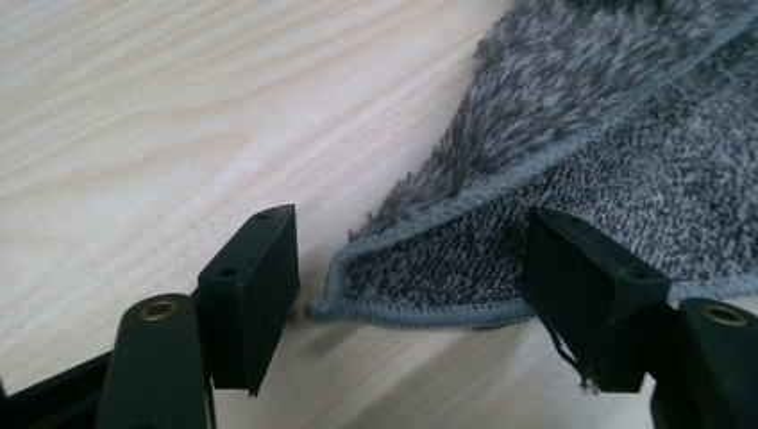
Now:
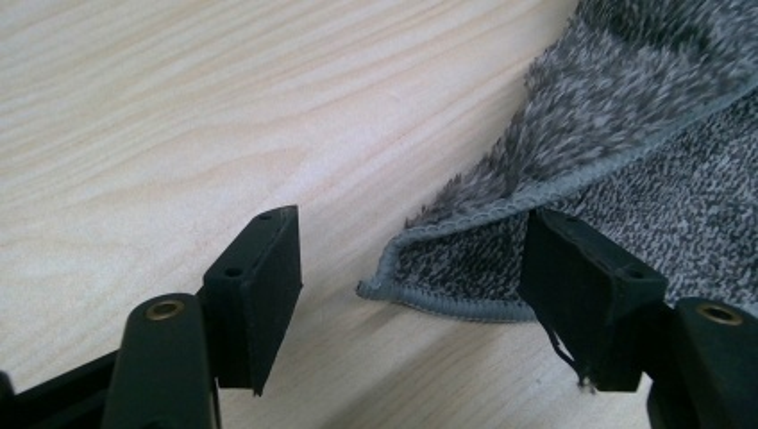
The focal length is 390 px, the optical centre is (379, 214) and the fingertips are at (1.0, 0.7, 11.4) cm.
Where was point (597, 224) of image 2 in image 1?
[567, 209]
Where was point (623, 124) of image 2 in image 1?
[576, 101]
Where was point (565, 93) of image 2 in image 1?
[512, 72]
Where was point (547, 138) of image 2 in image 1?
[493, 125]
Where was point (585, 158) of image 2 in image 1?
[536, 143]
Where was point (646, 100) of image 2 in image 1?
[600, 72]
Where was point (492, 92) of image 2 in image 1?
[449, 65]
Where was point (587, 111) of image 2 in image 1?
[536, 90]
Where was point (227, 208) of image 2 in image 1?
[163, 196]
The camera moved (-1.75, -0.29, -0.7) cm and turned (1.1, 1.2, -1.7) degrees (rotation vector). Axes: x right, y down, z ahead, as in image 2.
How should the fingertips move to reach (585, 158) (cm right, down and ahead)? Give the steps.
Same point in image 1: (536, 143)
Lens distortion: small
Without the rotation = (536, 143) rotated by (-1.1, -1.2, 1.7) degrees = (528, 156)
Disparity in x = 528 - 585 = -57 px
Pixels from centre = 528 - 379 = 149 px
Depth = (focal length × move right - pixels from centre × move ahead) / disparity = (390 × (-1.75) - 149 × (-0.7)) / (-57) = (-682.5 - (-104.3)) / (-57) = -578.2 / (-57) = 10.1 cm
Right of the camera = (x - centre x) × depth / focal length = (585 - 379) × 10.1 / 390 = 5.3 cm
Down from the camera = (y - centre y) × depth / focal length = (158 - 214) × 10.1 / 390 = -1.5 cm
Offset = (right, down, depth) - fingertips = (5.3, -1.5, 10.1) - (1.0, 0.7, 11.4) = (4.3, -2.2, -1.3) cm
Between the fingers? no
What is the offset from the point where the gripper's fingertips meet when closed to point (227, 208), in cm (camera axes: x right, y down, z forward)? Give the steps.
Same point in image 1: (163, 196)
Lens distortion: small
Without the rotation = (163, 196) rotated by (-1.1, -1.2, 1.7) degrees = (153, 197)
Disparity in x = 153 - 227 = -74 px
Pixels from centre = 153 - 379 = -226 px
Depth = (focal length × move right - pixels from centre × move ahead) / disparity = (390 × (-1.75) - (-226) × (-0.7)) / (-74) = (-682.5 - 158.2) / (-74) = -840.7 / (-74) = 11.4 cm
Right of the camera = (x - centre x) × depth / focal length = (227 - 379) × 11.4 / 390 = -4.4 cm
Down from the camera = (y - centre y) × depth / focal length = (208 - 214) × 11.4 / 390 = -0.2 cm
Offset = (right, down, depth) - fingertips = (-4.4, -0.2, 11.4) - (1.0, 0.7, 11.4) = (-5.4, -0.9, 0.0) cm
Between the fingers? no
